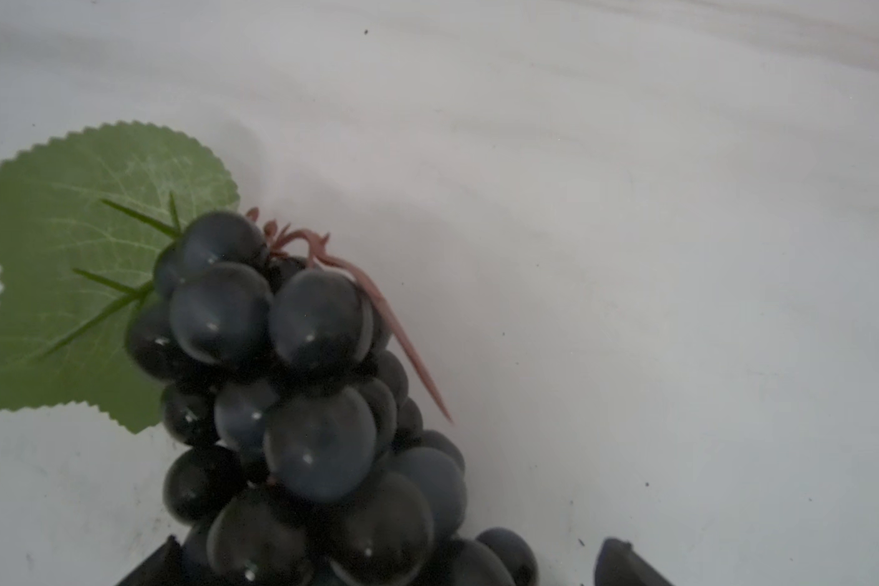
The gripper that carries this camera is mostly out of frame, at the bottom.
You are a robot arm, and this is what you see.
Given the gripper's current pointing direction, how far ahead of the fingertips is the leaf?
3.7 centimetres

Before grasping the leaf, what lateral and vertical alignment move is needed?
7.3 centimetres to the left, 6.7 centimetres up

